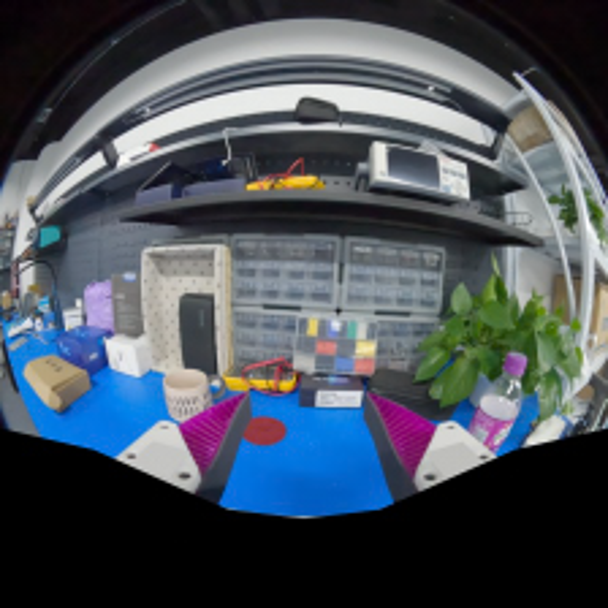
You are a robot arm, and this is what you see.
Prompt: What's the distance from my viewpoint to the spot at pixel column 435, row 351?
Response: 430 mm.

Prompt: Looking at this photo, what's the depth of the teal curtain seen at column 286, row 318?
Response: Not in frame.

Prompt: Depth of the spot at pixel column 373, row 332 from the viewer?
Response: 542 mm.

